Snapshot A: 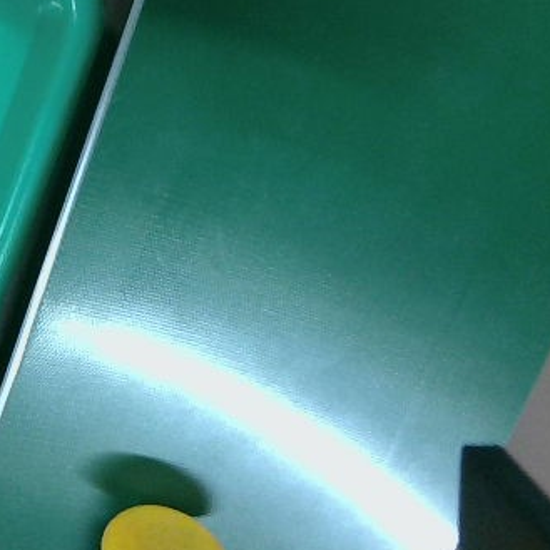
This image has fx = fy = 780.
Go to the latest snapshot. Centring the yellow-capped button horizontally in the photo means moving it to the right.
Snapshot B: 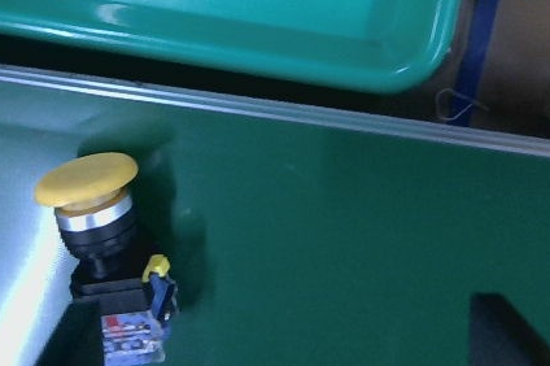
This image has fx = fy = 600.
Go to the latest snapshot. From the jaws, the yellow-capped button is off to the left as seen in the photo.
